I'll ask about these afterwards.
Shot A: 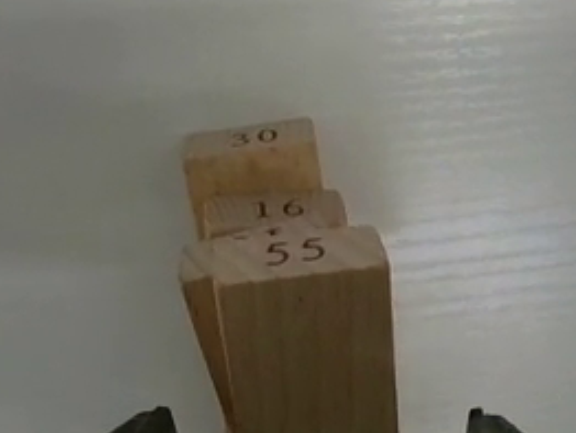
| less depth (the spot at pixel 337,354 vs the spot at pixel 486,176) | The spot at pixel 337,354. |
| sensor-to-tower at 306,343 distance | 5 inches. |
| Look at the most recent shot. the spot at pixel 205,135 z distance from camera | 7 inches. |
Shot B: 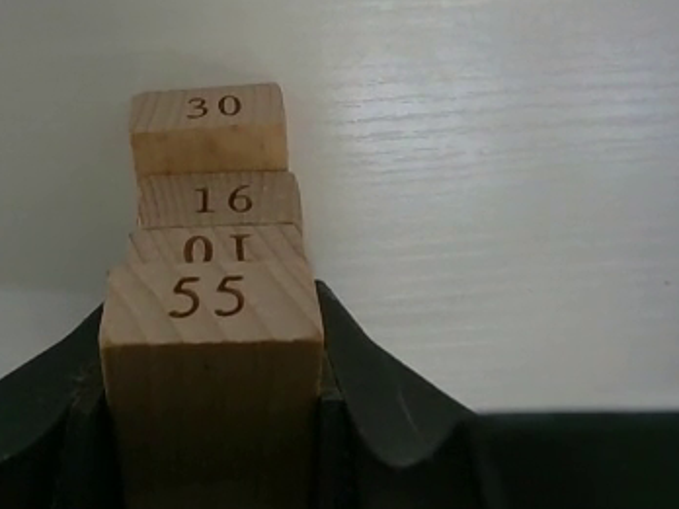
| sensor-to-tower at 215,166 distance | 5 inches. |
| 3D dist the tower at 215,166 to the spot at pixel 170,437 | 2 inches. |
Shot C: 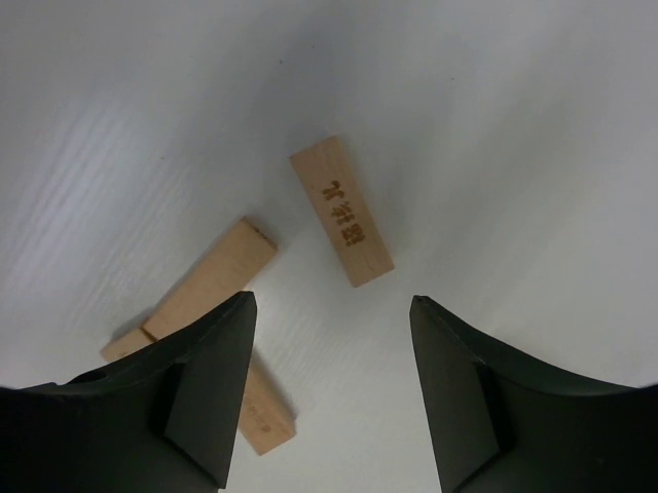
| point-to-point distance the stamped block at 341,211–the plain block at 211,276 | 3 inches. |
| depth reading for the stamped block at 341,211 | 8 inches. |
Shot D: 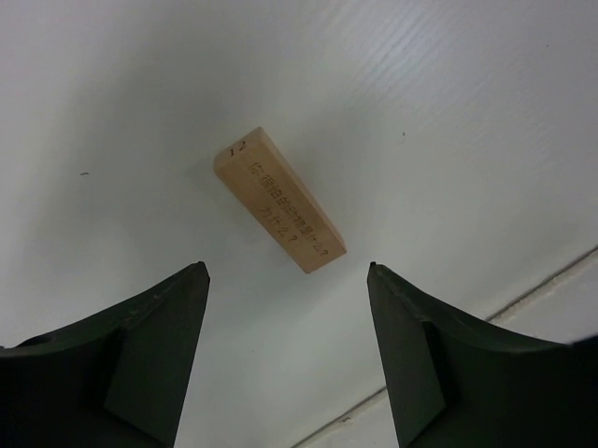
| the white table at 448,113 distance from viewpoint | 6 inches. |
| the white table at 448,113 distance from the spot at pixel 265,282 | 5 inches. |
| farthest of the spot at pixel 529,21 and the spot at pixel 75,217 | The spot at pixel 75,217. |
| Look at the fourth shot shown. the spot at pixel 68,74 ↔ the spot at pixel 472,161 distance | 7 inches. |
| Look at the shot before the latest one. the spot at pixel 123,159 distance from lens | 8 inches. |
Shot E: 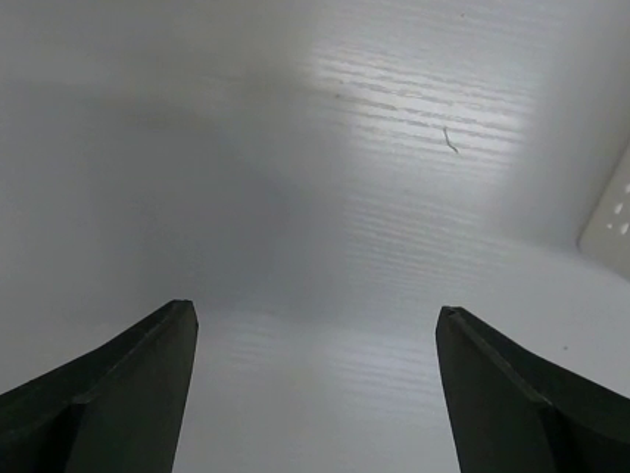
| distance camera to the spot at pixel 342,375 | 10 inches. |
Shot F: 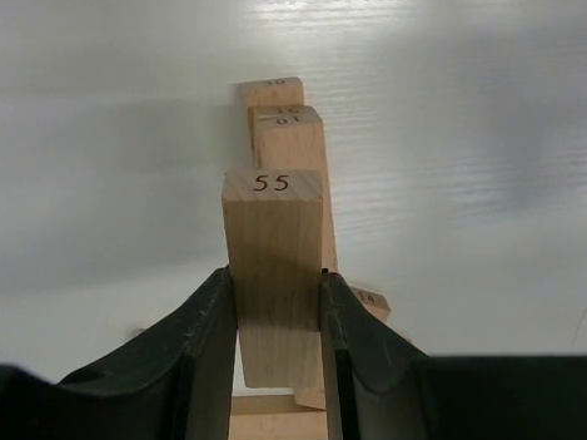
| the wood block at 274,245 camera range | 5 inches. |
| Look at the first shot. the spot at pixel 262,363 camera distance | 5 inches. |
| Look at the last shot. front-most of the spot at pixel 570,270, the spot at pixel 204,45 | The spot at pixel 204,45. |
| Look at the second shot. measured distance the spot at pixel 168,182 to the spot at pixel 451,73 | 2 inches. |
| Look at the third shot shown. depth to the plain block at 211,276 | 8 inches. |
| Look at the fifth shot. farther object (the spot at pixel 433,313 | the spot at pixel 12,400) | The spot at pixel 433,313. |
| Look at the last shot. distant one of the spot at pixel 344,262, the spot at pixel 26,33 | The spot at pixel 344,262. |
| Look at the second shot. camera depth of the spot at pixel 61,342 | 4 inches. |
